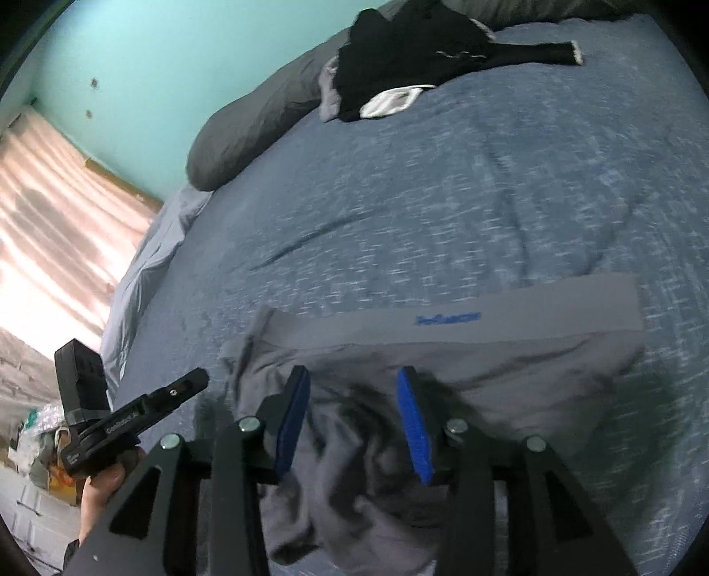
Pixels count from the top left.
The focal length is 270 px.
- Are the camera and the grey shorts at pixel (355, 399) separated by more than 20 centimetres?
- No
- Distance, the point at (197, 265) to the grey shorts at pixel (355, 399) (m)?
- Approximately 0.588 metres
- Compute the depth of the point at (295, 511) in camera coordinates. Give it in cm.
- Approximately 13.5 centimetres
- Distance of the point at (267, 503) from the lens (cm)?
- Approximately 14.8 centimetres
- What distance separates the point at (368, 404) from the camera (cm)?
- Approximately 15.0 centimetres
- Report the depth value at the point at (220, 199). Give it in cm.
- Approximately 84.5 centimetres
